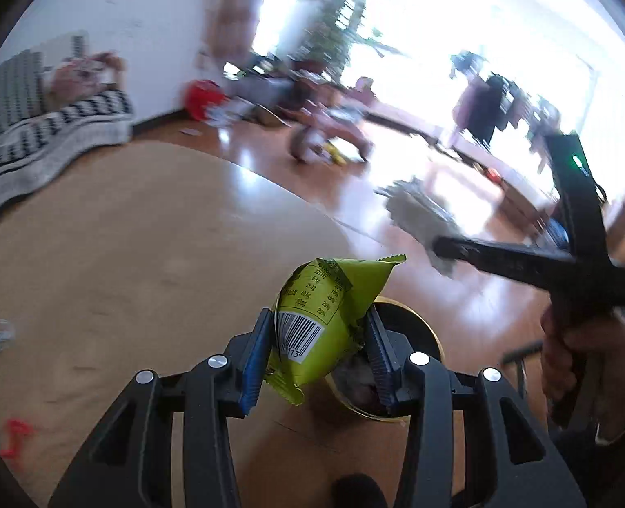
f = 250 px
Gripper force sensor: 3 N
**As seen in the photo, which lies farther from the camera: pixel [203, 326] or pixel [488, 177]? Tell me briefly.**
Pixel [488, 177] is the more distant one.

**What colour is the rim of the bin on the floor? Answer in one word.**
Gold

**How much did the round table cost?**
The photo can't tell me what the table cost.

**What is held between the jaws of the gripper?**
A crumpled green wrapper

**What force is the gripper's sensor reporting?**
The gripper's force sensor reports 3 N.

